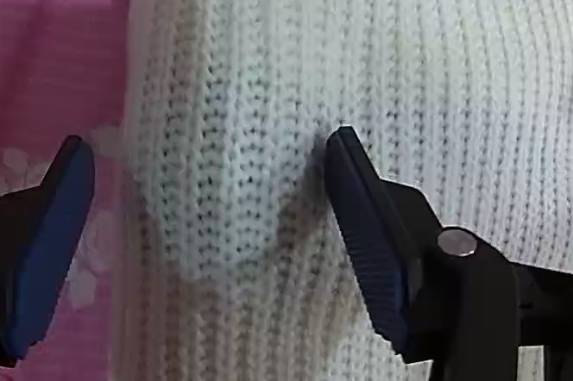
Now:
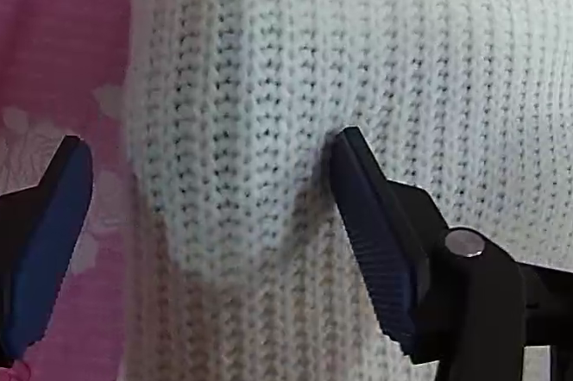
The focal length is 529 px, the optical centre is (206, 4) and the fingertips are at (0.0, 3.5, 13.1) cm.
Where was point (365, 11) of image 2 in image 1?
[342, 68]
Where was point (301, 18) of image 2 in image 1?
[288, 72]
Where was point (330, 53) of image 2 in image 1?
[312, 106]
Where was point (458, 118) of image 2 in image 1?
[435, 171]
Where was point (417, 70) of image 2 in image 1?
[393, 122]
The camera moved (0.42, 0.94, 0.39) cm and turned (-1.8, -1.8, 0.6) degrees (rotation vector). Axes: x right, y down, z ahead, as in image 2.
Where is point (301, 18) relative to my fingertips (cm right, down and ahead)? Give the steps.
Match in image 1: (288, 72)
Lens distortion: small
Without the rotation = (288, 72) rotated by (1.8, 1.8, -0.6) degrees = (305, 55)
Parallax in y = 55 - 18 = 37 px
Pixels from centre = 55 - 4 = 51 px
Depth = (focal length * move down - pixels from centre * move ahead) / parallax = (529 * 0.94 - 51 * 0.39) / 37 = (497.26 - 19.89) / 37 = 477.37 / 37 = 12.9 cm
Right of the camera = (x - centre x) * depth / focal length = (301 - 206) * 12.9 / 529 = 2.3 cm
Down from the camera = (y - centre y) * depth / focal length = (18 - 4) * 12.9 / 529 = 0.3 cm
Offset = (right, down, depth) - fingertips = (2.3, 0.3, 12.9) - (0.0, 3.5, 13.1) = (2.3, -3.2, -0.2) cm
Would the fingertips close on that exact spot? no
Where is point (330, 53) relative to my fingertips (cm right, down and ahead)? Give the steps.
Match in image 1: (312, 106)
Lens distortion: small
Without the rotation = (312, 106) rotated by (1.8, 1.8, -0.6) degrees = (330, 88)
Parallax in y = 88 - 53 = 35 px
Pixels from centre = 88 - 4 = 84 px
Depth = (focal length * move down - pixels from centre * move ahead) / parallax = (529 * 0.94 - 84 * 0.39) / 35 = (497.26 - 32.76) / 35 = 464.5 / 35 = 13.3 cm
Right of the camera = (x - centre x) * depth / focal length = (330 - 206) * 13.3 / 529 = 3.1 cm
Down from the camera = (y - centre y) * depth / focal length = (53 - 4) * 13.3 / 529 = 1.2 cm
Offset = (right, down, depth) - fingertips = (3.1, 1.2, 13.3) - (0.0, 3.5, 13.1) = (3.1, -2.3, 0.2) cm
Would the fingertips close on that exact spot? no
